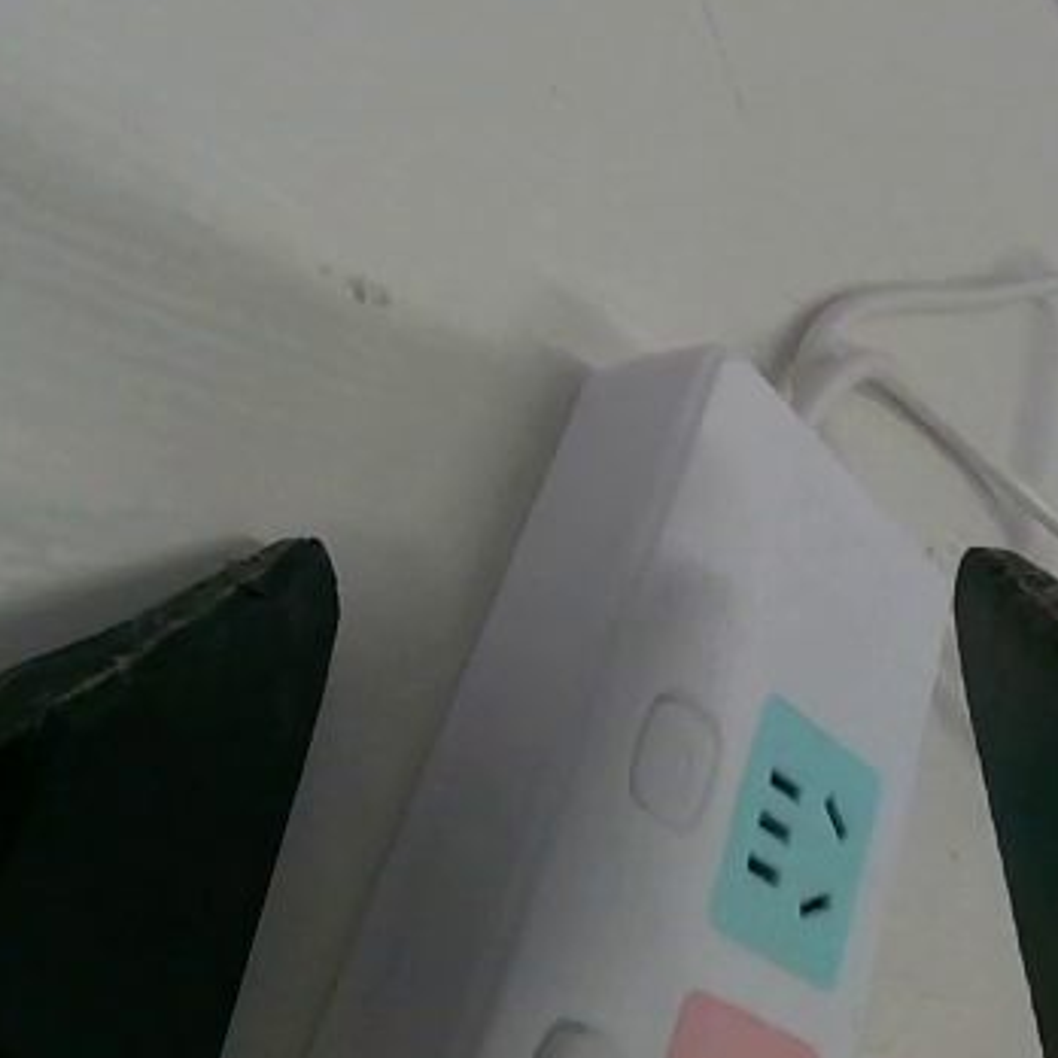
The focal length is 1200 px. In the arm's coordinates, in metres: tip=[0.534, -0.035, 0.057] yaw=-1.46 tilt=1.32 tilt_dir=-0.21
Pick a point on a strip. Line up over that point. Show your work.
Strip: at (703, 788)
Where the gripper would land: (446, 597)
Gap right in the image ≈ 0.020 m
Gap up in the image ≈ -0.025 m
Image right, in the arm's axes = (cos(yaw), sin(yaw)) = (cos(-1.46), sin(-1.46)) = (0.111, -0.994)
Image up, in the arm's axes = (-sin(yaw), cos(yaw)) = (0.994, 0.111)
Move = gap right · image right + gap up · image up = 0.020 · (0.111, -0.994) + (-0.025) · (0.994, 0.111) = (-0.023, -0.023) m
New position = tip + move = (0.534, -0.035) + (-0.023, -0.023) = (0.511, -0.058) m
Distance to move = √((-0.023)² + (-0.023)²) = 0.033 m
Lined up already (within 0.02 m)? 0.033 ≥ 0.02, so no
